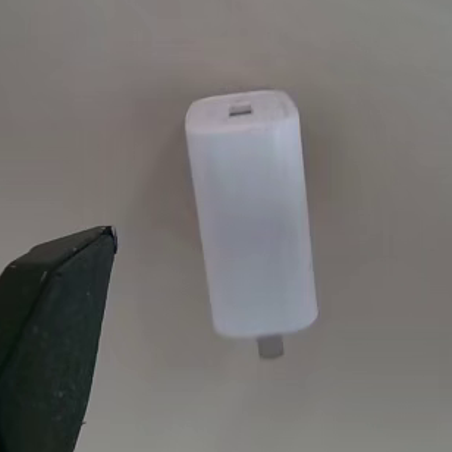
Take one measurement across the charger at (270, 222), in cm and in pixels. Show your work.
Real size: about 2.3 cm
Endpoints: (200, 232), (308, 218)
Apparent size = sqrt((308 - 200)^2 + (232 - 218)^2) = 109 px
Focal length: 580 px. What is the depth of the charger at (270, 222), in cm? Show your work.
Depth = focal length * real size / apparent size = 580 * 2.3 / 109 = 12.2 cm
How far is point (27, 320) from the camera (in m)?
0.066
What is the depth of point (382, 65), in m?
0.143
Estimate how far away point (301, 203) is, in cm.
12.1
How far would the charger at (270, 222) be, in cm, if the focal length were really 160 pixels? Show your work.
Depth = focal length * real size / apparent size = 160 * 2.3 / 109 = 3.4 cm
